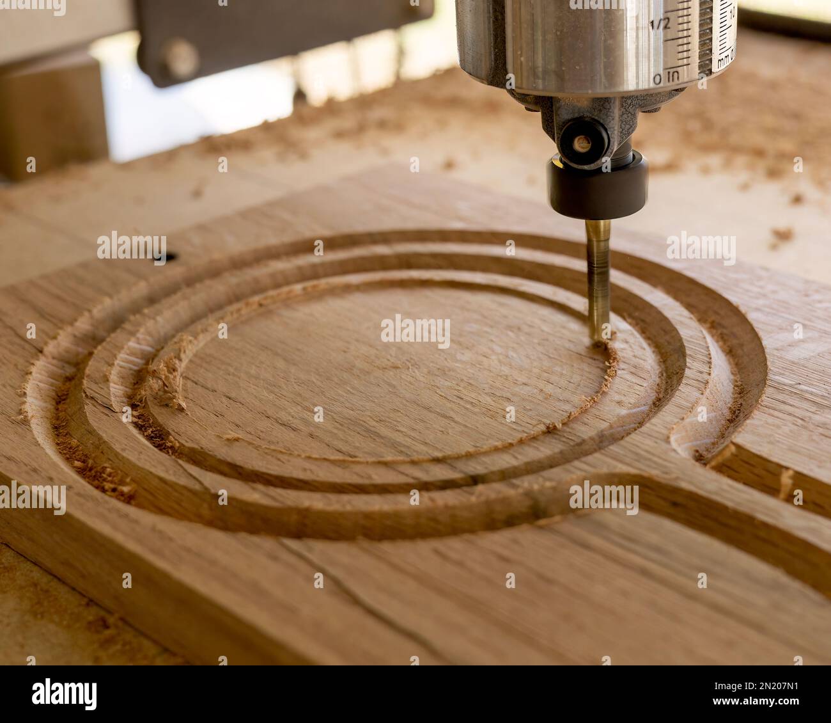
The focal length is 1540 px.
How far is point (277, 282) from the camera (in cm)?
46.3
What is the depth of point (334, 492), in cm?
35.7
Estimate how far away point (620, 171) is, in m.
0.369
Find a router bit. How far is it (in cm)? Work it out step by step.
Location: (598, 279)
Edges: (598, 221), (598, 343)
Size in the image = 343 - 221 = 122 px
Physical size ≈ 3.2 cm
Depth = focal length × physical size / size in the image = 1540 × 3.2 / 122 = 40.4 cm
